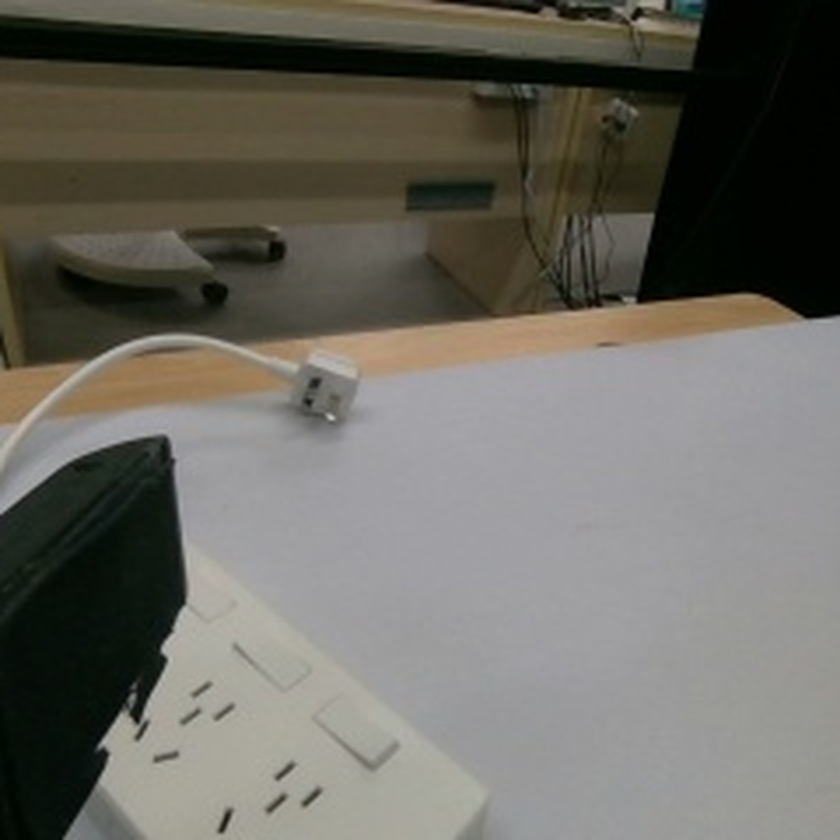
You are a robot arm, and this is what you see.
Check whether the width of the plug at 327,379 is under 60 mm.
a. Yes
b. No
a.
The plug at 327,379 or the white power strip: which one is nearer the camera?
a. the plug
b. the white power strip
b.
Taking depth into account, what's the distance between the white power strip at 264,750 and the plug at 327,379?
a. 231 mm
b. 144 mm
c. 90 mm
d. 56 mm
a.
